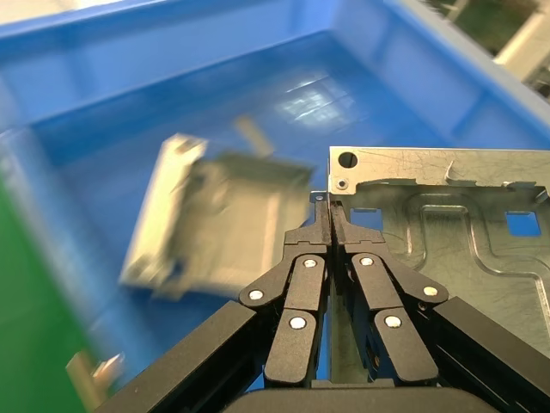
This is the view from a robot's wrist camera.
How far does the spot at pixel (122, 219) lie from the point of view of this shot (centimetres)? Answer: 27.6 cm.
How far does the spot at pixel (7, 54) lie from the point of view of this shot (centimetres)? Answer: 25.8 cm.
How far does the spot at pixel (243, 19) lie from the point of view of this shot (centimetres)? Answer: 35.8 cm.
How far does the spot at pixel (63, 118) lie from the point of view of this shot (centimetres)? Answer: 30.9 cm.
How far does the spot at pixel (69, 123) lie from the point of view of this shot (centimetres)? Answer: 30.9 cm.
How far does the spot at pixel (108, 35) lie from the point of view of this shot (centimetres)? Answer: 29.0 cm.
